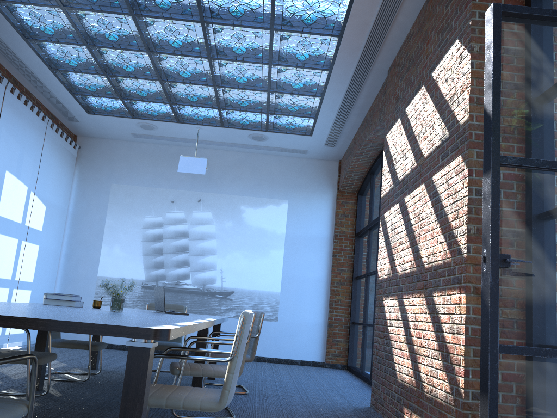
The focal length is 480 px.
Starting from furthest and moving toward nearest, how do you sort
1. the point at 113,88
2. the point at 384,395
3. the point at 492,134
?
the point at 113,88, the point at 384,395, the point at 492,134

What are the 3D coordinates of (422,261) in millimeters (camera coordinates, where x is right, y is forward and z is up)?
(1206, 4042, -279)

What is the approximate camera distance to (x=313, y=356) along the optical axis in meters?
8.99

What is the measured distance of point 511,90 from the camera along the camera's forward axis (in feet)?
7.40

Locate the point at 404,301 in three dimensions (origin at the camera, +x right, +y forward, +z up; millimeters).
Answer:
(1159, 4435, -671)

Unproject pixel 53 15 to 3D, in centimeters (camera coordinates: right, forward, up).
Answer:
(-256, 548, 242)

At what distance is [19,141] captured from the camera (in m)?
7.22

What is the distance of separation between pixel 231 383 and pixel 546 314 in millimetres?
1655

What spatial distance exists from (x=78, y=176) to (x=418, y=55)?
7066mm

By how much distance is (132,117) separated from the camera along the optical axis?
327 inches

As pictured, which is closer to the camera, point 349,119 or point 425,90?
point 425,90

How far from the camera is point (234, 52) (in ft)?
19.4

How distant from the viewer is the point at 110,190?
30.7 ft

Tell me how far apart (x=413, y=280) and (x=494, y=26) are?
2414mm

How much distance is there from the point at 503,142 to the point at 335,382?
5525 mm

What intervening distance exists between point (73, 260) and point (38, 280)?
3.05 ft

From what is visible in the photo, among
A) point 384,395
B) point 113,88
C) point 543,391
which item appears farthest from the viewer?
point 113,88

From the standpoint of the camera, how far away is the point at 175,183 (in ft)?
31.0

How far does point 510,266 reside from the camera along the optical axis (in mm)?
2081

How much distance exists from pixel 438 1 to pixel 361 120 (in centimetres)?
333

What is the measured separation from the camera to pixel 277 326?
9.05m

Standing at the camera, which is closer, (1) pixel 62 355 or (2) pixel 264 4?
(2) pixel 264 4
